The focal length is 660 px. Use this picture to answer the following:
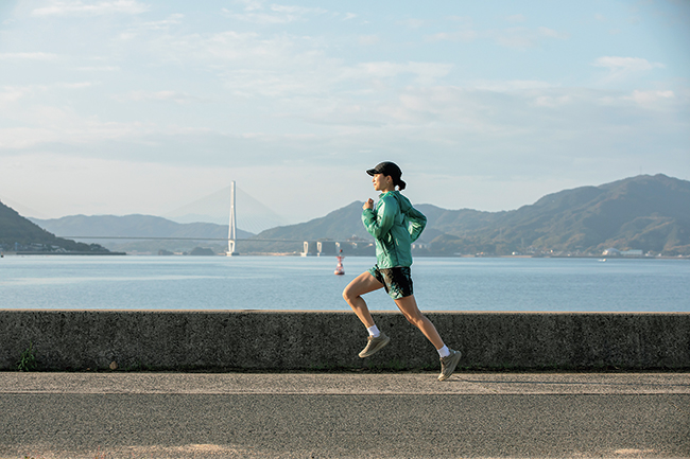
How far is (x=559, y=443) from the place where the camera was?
4.09 meters

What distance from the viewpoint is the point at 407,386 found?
583 cm

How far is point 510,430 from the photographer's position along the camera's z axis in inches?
172

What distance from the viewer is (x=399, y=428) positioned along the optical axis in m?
4.41

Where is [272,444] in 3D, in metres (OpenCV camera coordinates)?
(-0.44, 1.31, 4.04)

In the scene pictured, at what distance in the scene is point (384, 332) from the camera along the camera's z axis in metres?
6.75

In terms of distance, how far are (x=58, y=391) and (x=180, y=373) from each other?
1.21 meters

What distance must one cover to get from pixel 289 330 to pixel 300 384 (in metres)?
0.88

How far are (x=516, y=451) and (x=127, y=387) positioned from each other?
3.38 m

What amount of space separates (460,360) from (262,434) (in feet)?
9.64

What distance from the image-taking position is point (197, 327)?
667 cm

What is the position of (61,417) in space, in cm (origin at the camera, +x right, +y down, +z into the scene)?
(-198, 131, 464)

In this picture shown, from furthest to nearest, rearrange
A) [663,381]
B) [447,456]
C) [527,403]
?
[663,381] → [527,403] → [447,456]

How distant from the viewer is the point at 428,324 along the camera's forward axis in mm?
5855

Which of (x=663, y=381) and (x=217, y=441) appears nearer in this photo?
(x=217, y=441)

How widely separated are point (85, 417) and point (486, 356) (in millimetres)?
3841

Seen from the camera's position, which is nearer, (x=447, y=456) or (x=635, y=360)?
(x=447, y=456)

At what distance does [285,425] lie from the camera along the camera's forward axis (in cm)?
447

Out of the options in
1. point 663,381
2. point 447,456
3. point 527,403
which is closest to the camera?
point 447,456

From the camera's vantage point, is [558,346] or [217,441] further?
[558,346]

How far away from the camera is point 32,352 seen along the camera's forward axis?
21.5 ft

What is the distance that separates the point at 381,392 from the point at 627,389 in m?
2.13

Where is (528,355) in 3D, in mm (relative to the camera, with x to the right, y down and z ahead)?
(1853, 1278, 6727)
